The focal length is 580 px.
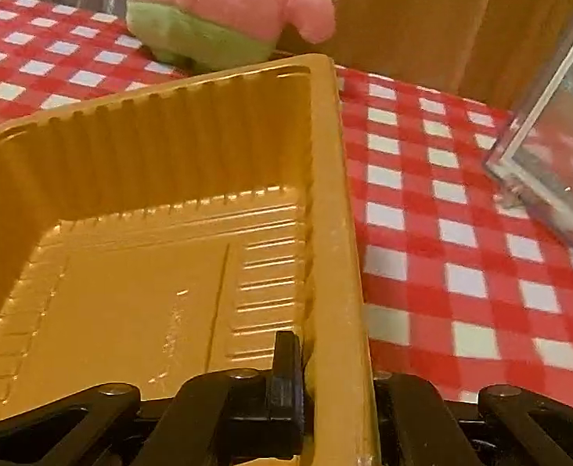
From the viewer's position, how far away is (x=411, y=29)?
0.60 m

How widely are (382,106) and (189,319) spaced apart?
0.40 metres

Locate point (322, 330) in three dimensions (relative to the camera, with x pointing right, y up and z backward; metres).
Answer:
(0.007, -0.019, -0.114)

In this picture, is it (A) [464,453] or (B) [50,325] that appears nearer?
(A) [464,453]

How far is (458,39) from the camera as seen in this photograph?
0.59 meters

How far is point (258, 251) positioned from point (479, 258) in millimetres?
202

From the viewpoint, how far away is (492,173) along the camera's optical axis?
18.51 inches

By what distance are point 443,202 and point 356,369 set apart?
356 mm

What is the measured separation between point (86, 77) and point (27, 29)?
142 mm

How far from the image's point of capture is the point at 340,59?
2.069 ft

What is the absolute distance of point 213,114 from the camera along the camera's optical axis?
0.29 m

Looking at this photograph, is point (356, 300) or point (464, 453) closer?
point (464, 453)

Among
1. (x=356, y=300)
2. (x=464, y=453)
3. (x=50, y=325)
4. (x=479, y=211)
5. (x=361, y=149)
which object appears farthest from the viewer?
(x=361, y=149)

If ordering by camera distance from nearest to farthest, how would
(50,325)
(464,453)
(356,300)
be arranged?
(464,453), (356,300), (50,325)

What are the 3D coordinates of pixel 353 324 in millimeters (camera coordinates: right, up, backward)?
(13, -18, -115)

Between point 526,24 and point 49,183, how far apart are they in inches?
20.25

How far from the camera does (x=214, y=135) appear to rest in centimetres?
29.0

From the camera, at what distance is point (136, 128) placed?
0.29m

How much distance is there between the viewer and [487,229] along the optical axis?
420mm

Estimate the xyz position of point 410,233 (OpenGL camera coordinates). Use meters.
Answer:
(0.086, 0.000, -0.399)

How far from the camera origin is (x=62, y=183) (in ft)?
0.99

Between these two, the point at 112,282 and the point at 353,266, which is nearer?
the point at 353,266

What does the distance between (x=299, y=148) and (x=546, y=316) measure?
0.660 ft
